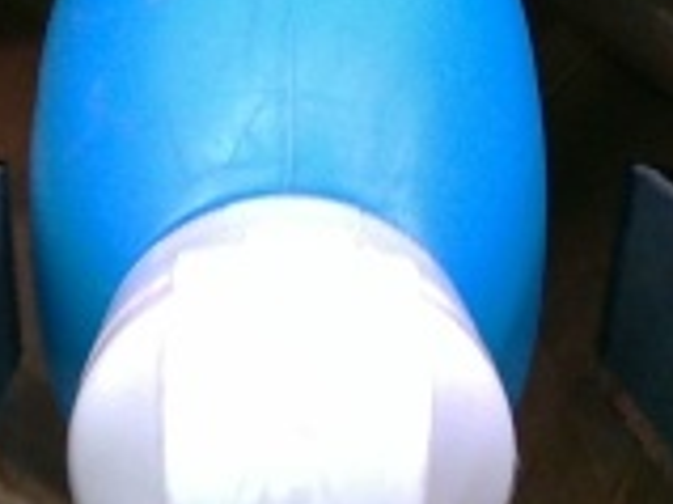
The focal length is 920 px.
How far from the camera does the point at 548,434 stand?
6.66 inches

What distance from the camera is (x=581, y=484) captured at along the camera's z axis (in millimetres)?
156

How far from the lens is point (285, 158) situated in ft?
0.25

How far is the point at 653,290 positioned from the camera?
9.9 centimetres

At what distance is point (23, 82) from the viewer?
200 mm

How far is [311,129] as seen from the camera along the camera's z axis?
78 mm

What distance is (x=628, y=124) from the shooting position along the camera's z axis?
208 mm
